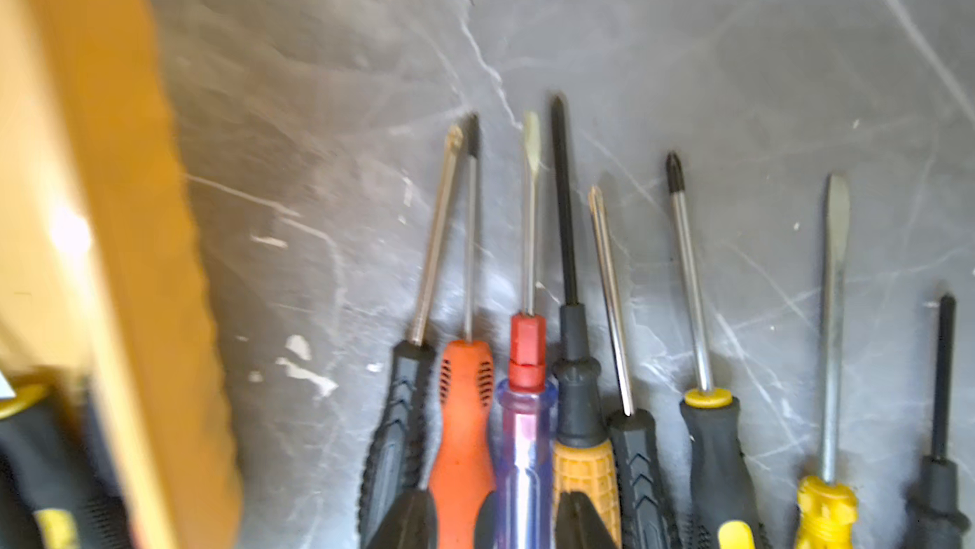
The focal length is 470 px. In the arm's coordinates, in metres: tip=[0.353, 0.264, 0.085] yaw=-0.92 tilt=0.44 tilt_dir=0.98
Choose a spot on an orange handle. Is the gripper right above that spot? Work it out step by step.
Orange handle: at (462, 482)
Going straight down, the gripper lands at: (506, 402)
Offset right in the picture ≈ -0.013 m
Offset up in the picture ≈ -0.024 m
Picture right, in the arm's axes = (cos(yaw), sin(yaw)) = (cos(-0.92), sin(-0.92)) = (0.606, -0.796)
Picture up, in the arm's axes = (-sin(yaw), cos(yaw)) = (0.796, 0.606)
Move = offset right × picture right + offset up × picture up = -0.013 × (0.606, -0.796) + (-0.024) × (0.796, 0.606) = (-0.027, -0.004) m
New position = tip + move = (0.353, 0.264) + (-0.027, -0.004) = (0.326, 0.260) m
Length of the move = √((-0.027)² + (-0.004)²) = 0.027 m
Lined up (within 0.02 m)? 0.027 ≥ 0.02, so no
